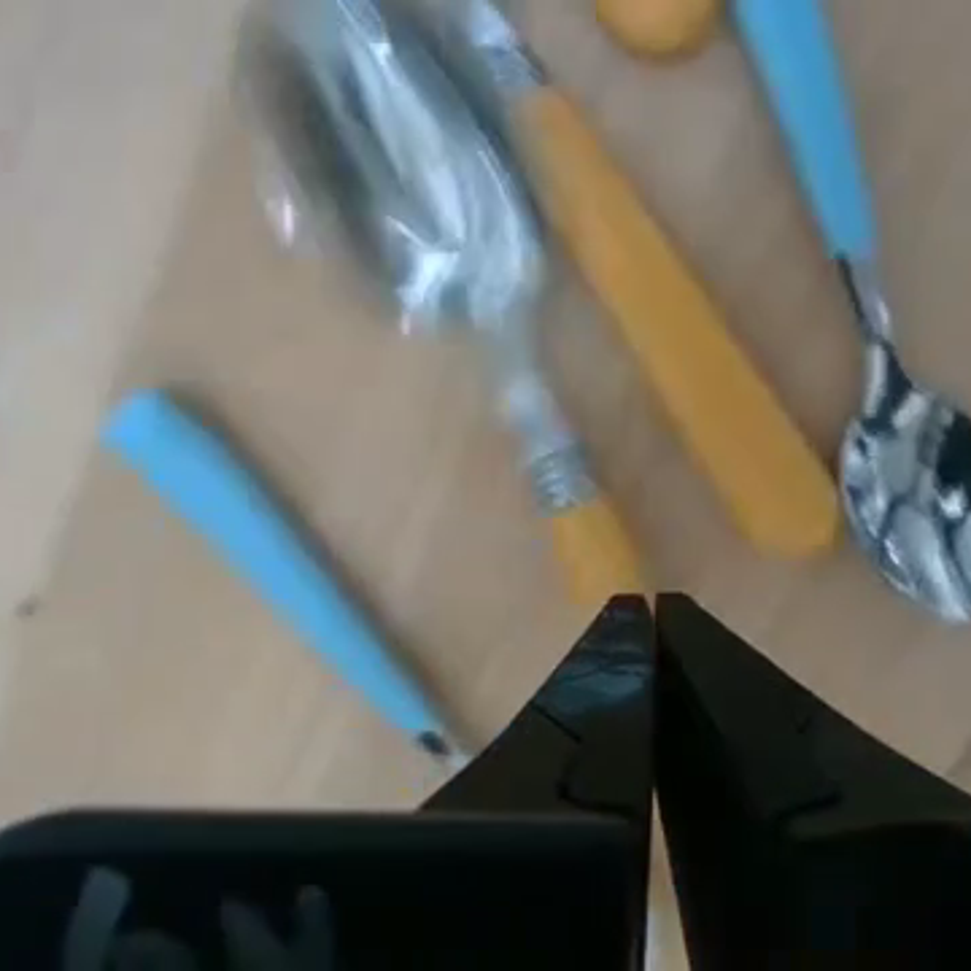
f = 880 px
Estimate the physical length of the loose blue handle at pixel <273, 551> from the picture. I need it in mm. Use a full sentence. Along its longest axis, the loose blue handle at pixel <273, 551> measures 90 millimeters.
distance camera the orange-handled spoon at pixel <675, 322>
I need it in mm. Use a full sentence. Relative to the camera, the orange-handled spoon at pixel <675, 322> sits at a depth of 160 millimeters.
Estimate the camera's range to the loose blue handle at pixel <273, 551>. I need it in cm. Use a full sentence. In this image, the depth of the loose blue handle at pixel <273, 551> is roughly 17.3 centimeters.
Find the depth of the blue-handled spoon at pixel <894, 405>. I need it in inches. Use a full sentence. Looking through the camera, the blue-handled spoon at pixel <894, 405> is about 6.3 inches away.
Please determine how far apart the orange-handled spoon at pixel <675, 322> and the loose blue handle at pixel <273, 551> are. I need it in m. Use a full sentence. As the crow flies, the orange-handled spoon at pixel <675, 322> to the loose blue handle at pixel <273, 551> is 0.090 meters.
